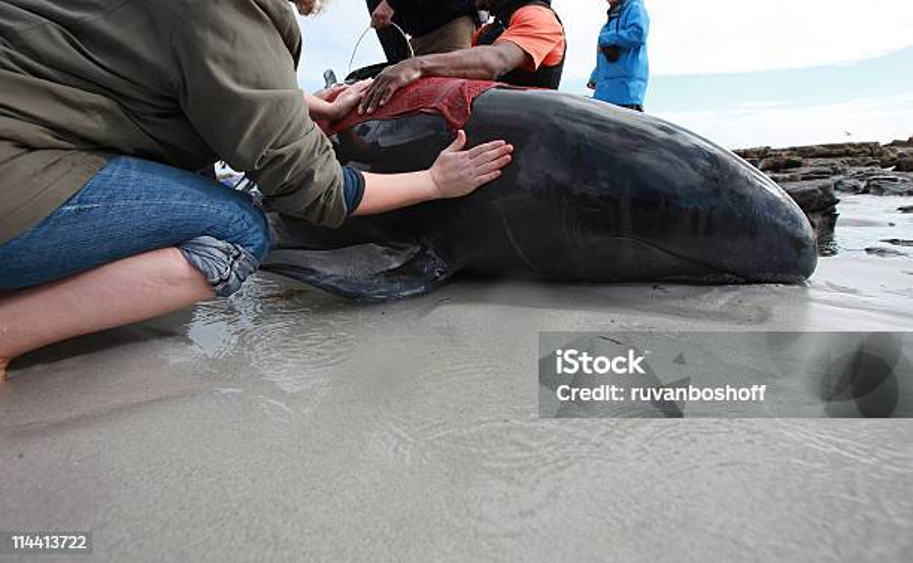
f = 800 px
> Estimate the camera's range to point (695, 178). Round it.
Approx. 1.6m.
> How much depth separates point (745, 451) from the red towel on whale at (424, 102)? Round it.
Approx. 0.7m.
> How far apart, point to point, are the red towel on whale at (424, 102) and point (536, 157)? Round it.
Approx. 0.3m.
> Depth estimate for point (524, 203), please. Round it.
Approx. 1.7m.
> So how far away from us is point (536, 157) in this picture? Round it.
Approx. 1.7m.
